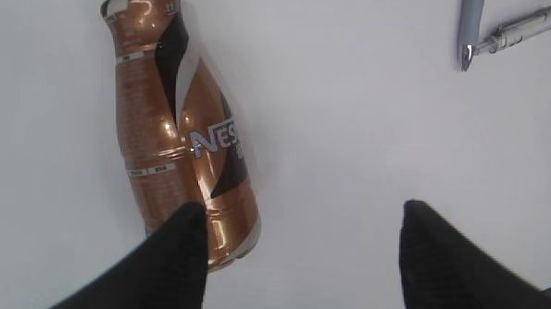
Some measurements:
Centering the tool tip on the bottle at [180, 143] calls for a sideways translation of 6 cm left.
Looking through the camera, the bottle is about 21 cm away.
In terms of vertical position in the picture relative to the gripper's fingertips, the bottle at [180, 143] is further up.
